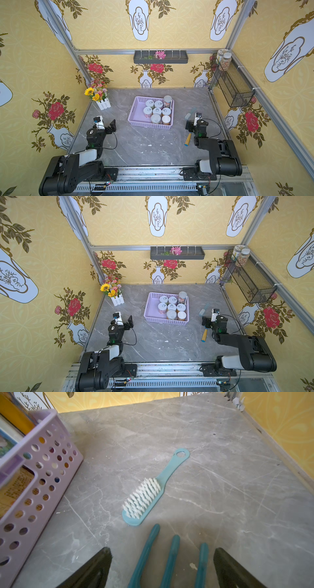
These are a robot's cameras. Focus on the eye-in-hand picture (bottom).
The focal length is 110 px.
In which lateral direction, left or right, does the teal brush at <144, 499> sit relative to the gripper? Left
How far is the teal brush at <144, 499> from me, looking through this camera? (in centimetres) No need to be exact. ~16 centimetres
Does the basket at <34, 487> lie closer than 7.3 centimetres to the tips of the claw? No
